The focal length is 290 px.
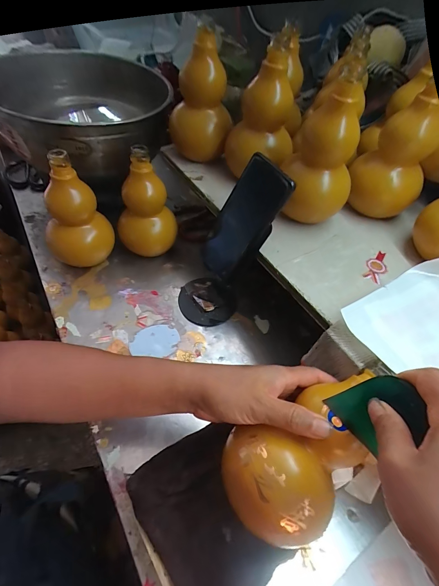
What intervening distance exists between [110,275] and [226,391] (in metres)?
0.33

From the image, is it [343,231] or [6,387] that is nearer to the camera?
[6,387]

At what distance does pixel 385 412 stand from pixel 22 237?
3.743 ft

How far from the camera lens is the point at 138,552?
28.3 centimetres

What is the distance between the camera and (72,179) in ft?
1.31

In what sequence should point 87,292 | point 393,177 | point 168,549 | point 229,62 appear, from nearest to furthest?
point 168,549 → point 393,177 → point 87,292 → point 229,62

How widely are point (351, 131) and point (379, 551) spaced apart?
1.521ft

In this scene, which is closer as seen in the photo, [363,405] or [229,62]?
[363,405]

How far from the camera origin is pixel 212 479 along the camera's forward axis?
0.29 meters

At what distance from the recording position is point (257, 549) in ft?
0.87

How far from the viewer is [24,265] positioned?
994 mm

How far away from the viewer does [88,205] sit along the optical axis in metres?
0.43

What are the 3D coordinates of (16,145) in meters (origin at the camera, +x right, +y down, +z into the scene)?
(-0.306, -0.222, 0.440)

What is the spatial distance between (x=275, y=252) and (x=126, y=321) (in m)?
0.24

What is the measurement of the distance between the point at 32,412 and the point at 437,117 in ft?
1.78

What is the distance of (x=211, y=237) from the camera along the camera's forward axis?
0.42 metres

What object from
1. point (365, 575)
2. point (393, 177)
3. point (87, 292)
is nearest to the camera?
point (365, 575)

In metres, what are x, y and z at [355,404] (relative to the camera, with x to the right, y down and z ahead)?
(0.108, 0.088, 0.231)

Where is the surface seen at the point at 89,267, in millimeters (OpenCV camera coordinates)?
(-217, -43, 488)

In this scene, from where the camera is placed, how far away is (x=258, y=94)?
40.1 centimetres

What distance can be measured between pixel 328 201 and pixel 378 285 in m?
0.13

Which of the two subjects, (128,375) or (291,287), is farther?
(291,287)

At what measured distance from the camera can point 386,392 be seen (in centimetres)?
22.0
